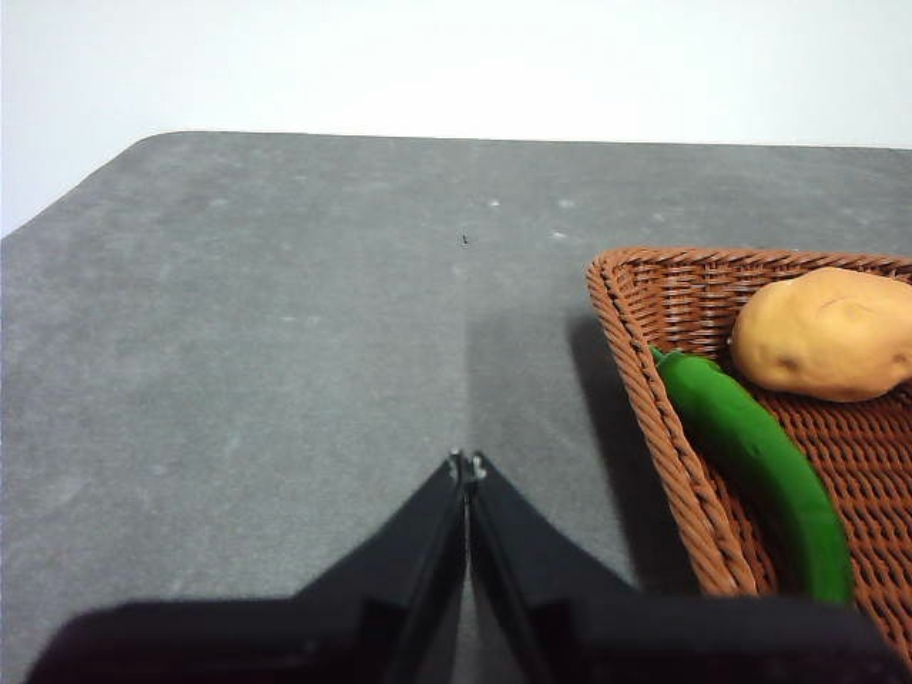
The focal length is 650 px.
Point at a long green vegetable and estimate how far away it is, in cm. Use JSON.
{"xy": [748, 456], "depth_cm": 25.9}
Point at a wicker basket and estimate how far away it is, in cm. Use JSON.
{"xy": [649, 386], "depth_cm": 25.5}
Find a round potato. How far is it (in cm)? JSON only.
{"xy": [827, 335], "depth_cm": 29.6}
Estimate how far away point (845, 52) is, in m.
0.69
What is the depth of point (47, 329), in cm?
37.9
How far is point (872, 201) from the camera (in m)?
0.61
